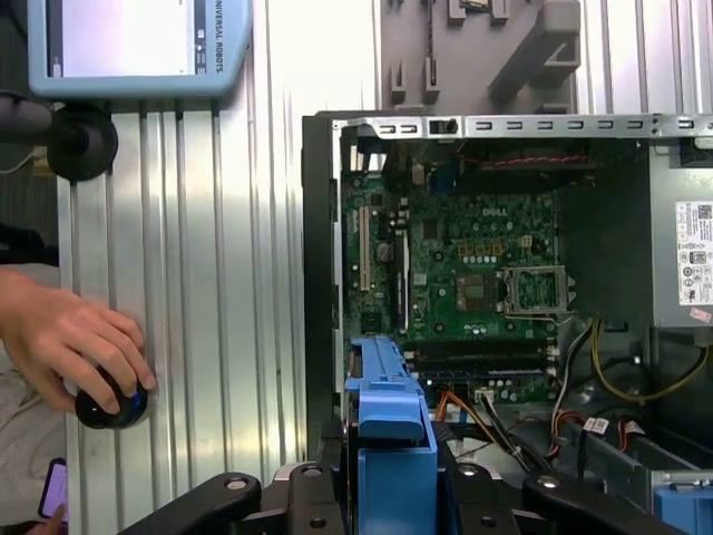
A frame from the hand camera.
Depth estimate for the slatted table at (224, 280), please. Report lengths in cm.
48.3 centimeters
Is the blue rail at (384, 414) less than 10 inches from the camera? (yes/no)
yes
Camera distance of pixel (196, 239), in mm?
484 millimeters
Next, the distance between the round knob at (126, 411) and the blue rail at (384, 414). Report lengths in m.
0.405 meters
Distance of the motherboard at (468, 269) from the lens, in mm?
465 millimeters
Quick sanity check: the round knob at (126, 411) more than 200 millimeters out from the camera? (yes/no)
yes
